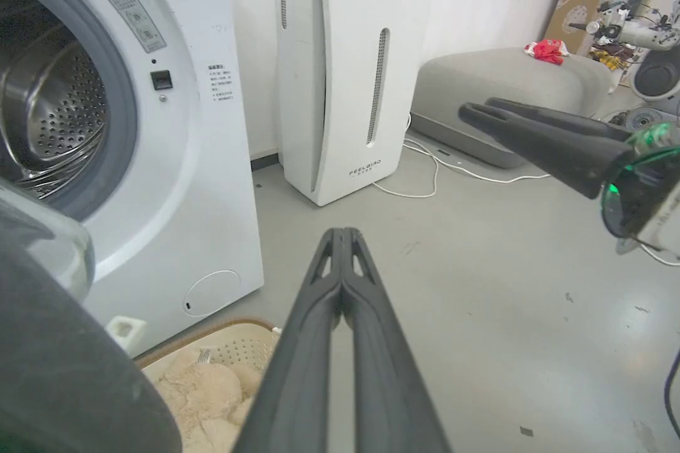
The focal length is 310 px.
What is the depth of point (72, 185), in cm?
38.7
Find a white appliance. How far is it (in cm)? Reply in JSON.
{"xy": [349, 41], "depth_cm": 69.0}
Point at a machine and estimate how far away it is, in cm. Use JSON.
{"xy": [36, 79], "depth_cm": 55.8}
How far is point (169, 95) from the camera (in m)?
0.396
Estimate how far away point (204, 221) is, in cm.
51.3
